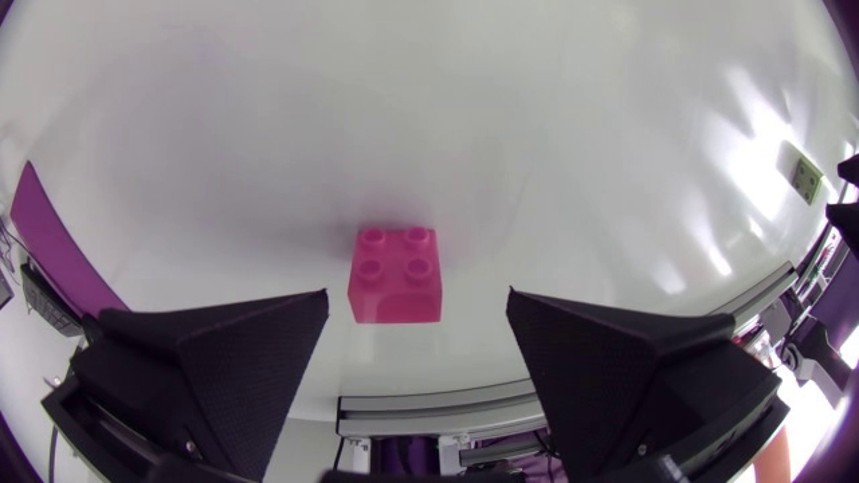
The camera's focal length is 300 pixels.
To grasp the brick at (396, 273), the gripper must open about 30 millimeters.
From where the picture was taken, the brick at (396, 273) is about 103 millimeters away.
